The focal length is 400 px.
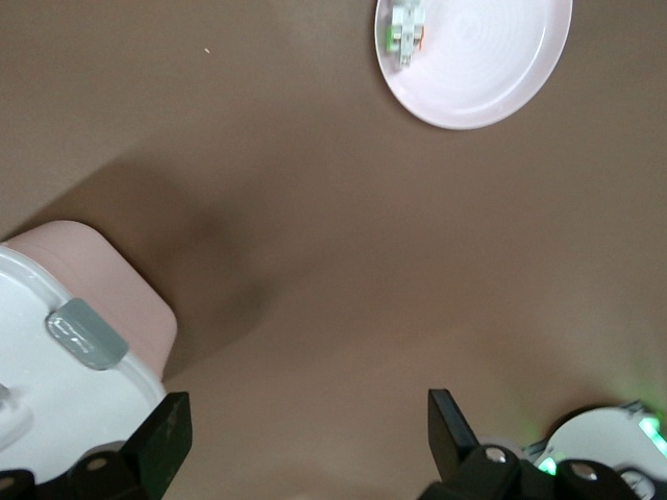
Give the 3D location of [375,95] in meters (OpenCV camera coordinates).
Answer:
(0.041, -0.160, 0.411)

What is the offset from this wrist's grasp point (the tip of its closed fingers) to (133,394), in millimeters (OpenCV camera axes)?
(-169, 67, 192)

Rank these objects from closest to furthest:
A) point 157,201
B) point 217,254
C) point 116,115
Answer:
point 116,115 → point 157,201 → point 217,254

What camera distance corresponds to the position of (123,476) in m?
0.099

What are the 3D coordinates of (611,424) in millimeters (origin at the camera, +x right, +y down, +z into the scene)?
(396, 249, 574)

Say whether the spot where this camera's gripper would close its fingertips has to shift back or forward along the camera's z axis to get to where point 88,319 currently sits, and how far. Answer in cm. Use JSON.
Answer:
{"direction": "forward", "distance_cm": 16.7}

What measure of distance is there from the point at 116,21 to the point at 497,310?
1.745 ft

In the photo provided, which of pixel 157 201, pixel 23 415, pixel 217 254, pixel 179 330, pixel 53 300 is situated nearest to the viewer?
pixel 53 300

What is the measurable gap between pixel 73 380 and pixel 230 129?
0.277 meters

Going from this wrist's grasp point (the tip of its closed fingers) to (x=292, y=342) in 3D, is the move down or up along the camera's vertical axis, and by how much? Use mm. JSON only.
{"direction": "down", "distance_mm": 59}

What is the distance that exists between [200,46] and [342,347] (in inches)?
15.17

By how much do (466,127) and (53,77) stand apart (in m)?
0.415

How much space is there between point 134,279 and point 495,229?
0.422 meters

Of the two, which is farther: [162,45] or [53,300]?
[162,45]

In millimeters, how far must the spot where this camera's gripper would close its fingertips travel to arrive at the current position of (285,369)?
401

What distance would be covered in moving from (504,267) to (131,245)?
448 millimetres

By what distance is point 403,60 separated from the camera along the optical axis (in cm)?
36.8

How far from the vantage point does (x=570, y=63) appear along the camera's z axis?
0.406 metres

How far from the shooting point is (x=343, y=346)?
0.537m

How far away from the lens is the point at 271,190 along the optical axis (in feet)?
1.467

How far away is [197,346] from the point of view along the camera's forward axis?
527mm

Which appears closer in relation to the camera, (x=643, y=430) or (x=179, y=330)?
(x=179, y=330)

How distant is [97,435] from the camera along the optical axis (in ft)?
1.228

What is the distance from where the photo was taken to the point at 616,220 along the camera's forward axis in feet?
1.570

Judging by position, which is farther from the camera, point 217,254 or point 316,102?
point 217,254

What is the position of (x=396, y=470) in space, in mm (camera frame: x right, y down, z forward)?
(97, 348, 637)

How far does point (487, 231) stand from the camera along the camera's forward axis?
47.8cm
